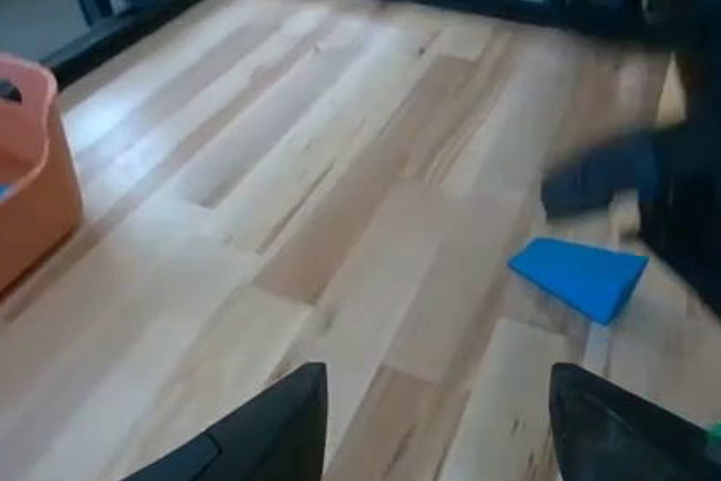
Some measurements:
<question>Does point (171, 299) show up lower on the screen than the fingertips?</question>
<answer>No</answer>
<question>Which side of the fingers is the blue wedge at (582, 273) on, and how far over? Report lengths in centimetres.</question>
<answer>Right: 8.2 cm</answer>
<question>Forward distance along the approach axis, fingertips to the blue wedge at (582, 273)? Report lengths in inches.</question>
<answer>6.4 in</answer>
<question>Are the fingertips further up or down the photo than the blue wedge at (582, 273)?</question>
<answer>Down</answer>
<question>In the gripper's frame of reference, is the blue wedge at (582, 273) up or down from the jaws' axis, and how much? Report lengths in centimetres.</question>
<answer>Down: 2.7 cm</answer>
